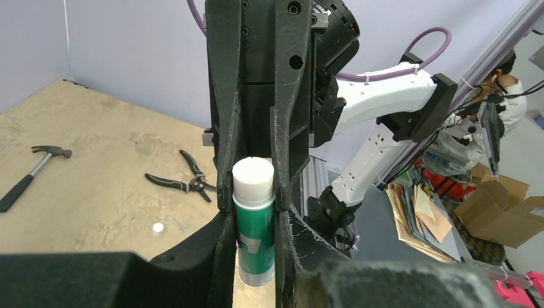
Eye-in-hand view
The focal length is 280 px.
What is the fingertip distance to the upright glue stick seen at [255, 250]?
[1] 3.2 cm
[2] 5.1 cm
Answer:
[1] 3.2 cm
